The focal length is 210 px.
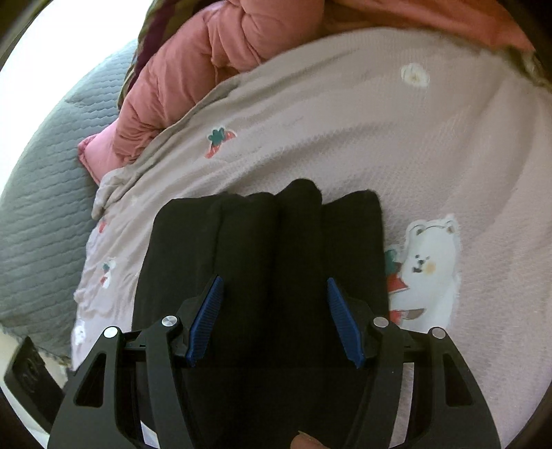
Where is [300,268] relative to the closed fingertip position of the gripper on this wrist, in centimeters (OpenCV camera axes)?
(1.4, -1.3, -0.9)

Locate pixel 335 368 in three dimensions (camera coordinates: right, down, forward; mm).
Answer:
(33, 76, 92)

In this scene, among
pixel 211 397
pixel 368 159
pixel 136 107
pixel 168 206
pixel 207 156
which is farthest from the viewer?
pixel 136 107

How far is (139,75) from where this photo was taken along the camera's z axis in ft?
1.127

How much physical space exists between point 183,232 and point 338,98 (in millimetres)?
210

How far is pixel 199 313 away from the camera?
0.270 ft

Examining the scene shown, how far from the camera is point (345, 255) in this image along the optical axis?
0.123 meters

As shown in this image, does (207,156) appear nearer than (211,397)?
No

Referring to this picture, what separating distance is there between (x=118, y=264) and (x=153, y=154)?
270mm

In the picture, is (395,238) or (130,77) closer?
(395,238)

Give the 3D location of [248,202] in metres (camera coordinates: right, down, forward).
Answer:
(-0.018, -0.017, 0.147)

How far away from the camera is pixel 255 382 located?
9.2 cm

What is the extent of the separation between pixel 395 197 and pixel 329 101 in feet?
0.459

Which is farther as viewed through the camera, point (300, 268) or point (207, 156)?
point (207, 156)

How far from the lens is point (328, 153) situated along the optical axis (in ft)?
0.572

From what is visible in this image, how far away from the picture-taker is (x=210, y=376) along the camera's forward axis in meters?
0.091

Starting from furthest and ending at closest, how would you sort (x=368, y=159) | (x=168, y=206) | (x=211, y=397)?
1. (x=168, y=206)
2. (x=368, y=159)
3. (x=211, y=397)

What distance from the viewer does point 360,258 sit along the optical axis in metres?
0.120

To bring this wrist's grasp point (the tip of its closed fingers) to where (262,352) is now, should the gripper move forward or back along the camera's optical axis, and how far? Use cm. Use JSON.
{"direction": "back", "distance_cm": 2.9}

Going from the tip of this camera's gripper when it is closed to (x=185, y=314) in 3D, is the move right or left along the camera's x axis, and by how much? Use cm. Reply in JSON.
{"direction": "left", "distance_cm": 4.0}

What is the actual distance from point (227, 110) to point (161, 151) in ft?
0.688

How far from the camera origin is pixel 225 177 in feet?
0.775

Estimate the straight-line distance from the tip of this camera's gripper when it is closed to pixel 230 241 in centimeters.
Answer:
4.0

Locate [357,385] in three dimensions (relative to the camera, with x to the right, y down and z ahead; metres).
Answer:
(0.046, 0.087, 0.085)

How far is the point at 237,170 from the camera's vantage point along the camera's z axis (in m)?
0.228

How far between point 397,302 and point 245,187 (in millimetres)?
171

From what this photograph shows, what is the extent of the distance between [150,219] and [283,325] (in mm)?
324
